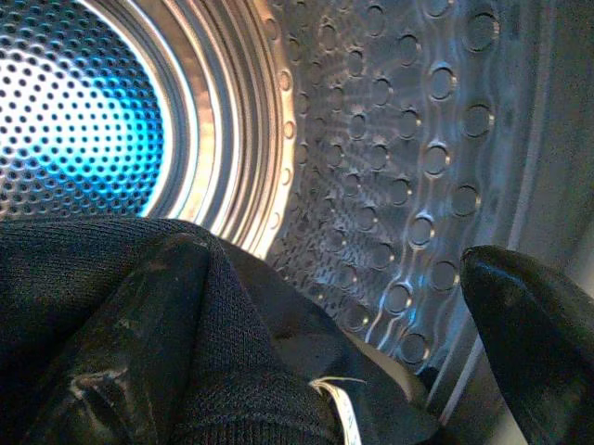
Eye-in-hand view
[request] Out of point x=129, y=113 and the dryer drum at pixel x=390, y=167, which one is the farther away? Return JSON.
[reply] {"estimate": "point x=129, y=113"}
[request] From the camera, how far is point x=183, y=388 (inches)? Roughly is fine. Return JSON.
[reply] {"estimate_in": 3}
[request] Point x=212, y=334: more than 5 inches from the lens or not? Return JSON.
[reply] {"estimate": false}
[request] Please report the distance between the lens and point x=197, y=309. Report lengths in inches. Roughly is fine. Return JSON.
[reply] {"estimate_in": 3}
[request] Depth comparison between point x=438, y=136 and point x=149, y=137: which is farther? Return JSON.
[reply] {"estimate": "point x=149, y=137"}
[request] Where along the depth axis is point x=44, y=148, counting from the camera (inches)? Roughly is fine. Return JSON.
[reply] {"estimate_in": 17}
[request] Give an estimate of the distance between point x=44, y=148 and the dryer drum at pixel x=390, y=167. Report lengths in inches. Roughly is fine. Return JSON.
[reply] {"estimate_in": 15}
